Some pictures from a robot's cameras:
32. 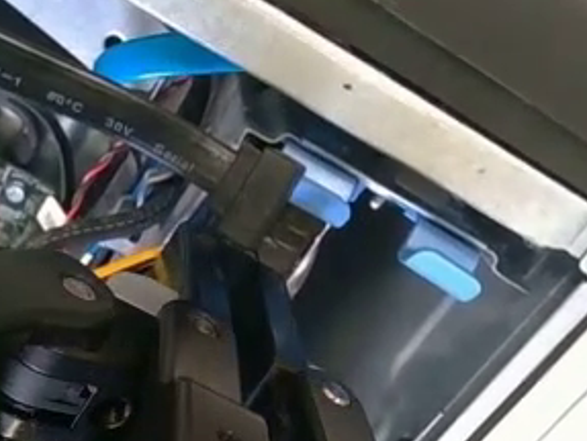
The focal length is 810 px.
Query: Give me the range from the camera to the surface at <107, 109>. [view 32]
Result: roughly 11 centimetres
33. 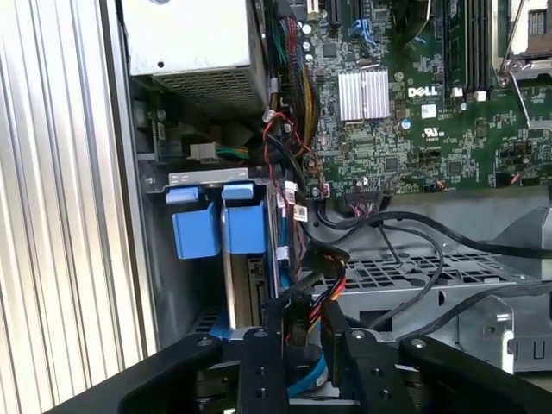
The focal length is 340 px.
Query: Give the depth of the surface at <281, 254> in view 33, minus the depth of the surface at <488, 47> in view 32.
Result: 11 centimetres
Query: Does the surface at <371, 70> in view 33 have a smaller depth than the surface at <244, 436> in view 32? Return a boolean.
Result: false
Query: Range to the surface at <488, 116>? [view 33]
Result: roughly 31 centimetres
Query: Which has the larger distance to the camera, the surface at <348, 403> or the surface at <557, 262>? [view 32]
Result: the surface at <557, 262>
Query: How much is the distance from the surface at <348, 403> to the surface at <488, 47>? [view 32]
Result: roughly 6 centimetres
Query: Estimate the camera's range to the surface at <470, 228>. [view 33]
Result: roughly 33 centimetres
